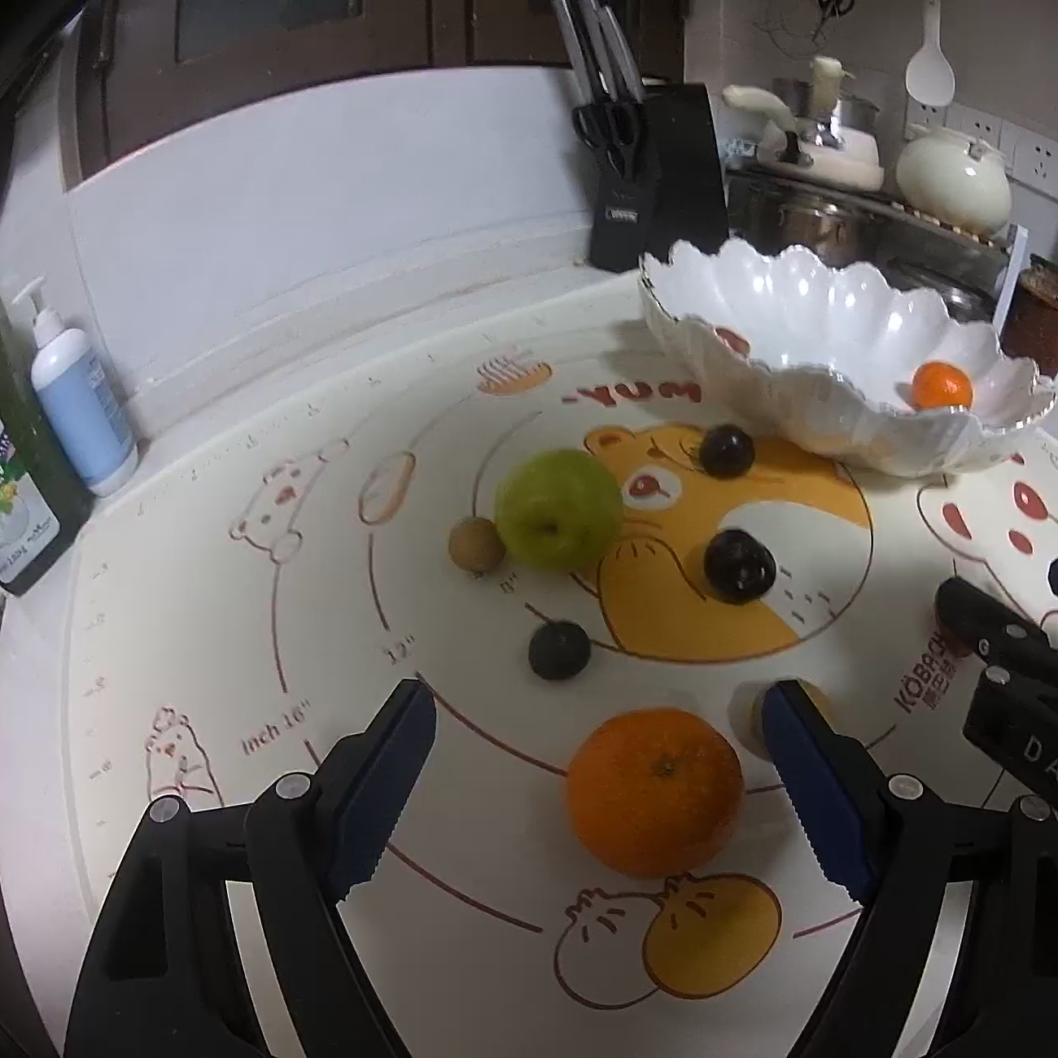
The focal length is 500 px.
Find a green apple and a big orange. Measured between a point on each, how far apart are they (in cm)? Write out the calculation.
Green apple: at (560, 504), depth: about 17.4 cm
Big orange: at (654, 784), depth: about 10.9 cm
Gap in the image plane: about 7.6 cm
Depth gap = 17.4 - 10.9 = 6.5 cm
Total distance = sqrt(gap in the image plane^2 + depth gap^2) = sqrt(7.6^2 + 6.5^2) = 10.0 cm
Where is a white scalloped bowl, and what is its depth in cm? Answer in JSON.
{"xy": [840, 343], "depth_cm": 35.3}
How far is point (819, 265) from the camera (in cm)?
35.5
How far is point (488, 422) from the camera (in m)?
0.28
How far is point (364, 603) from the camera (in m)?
0.19
